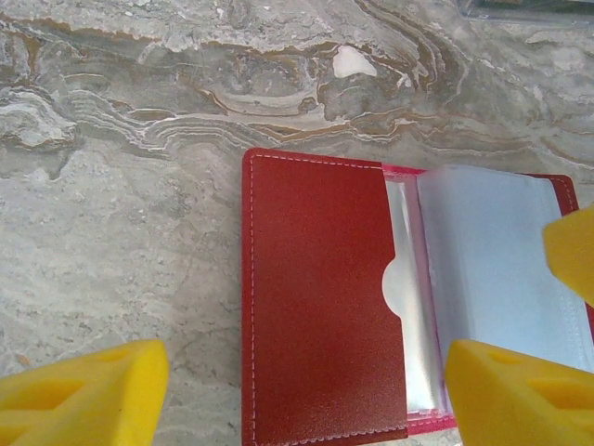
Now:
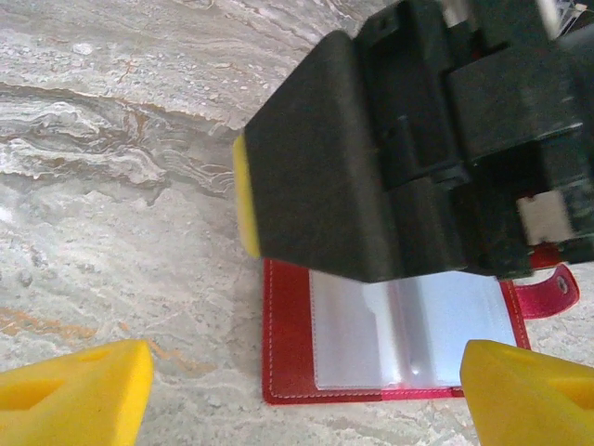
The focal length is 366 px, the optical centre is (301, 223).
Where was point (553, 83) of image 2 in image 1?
moved
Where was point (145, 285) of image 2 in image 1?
[52, 298]
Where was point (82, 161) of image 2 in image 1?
out of view
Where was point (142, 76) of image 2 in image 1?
out of view
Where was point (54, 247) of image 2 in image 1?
out of view
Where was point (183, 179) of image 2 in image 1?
[102, 135]
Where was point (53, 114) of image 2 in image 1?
out of view
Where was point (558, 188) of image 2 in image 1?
moved
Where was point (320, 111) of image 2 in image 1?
moved
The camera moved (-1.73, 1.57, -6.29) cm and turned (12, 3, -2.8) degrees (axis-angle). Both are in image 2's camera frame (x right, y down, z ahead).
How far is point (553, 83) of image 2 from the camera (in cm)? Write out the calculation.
Match in image 1: it moved, so can't triangulate
Estimated depth ≈ 6.4 cm
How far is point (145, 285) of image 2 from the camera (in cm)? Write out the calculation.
Match in image 1: (52, 298)
Lens distortion: small
Without the rotation = (52, 298) rotated by (-12, -3, 2.8) degrees = (-1, 373)
Parallax in x = -1 − 145 = -146 px
Pixels from centre = -1 − 301 = -302 px
Depth = (focal length × move right − pixels from centre × move ahead) ÷ parallax = (366 × (-1.73) − (-302) × (-6.29)) ÷ (-146) = (-633.18 − 1899.58) ÷ (-146) = -2532.76 ÷ (-146) = 17.3 cm
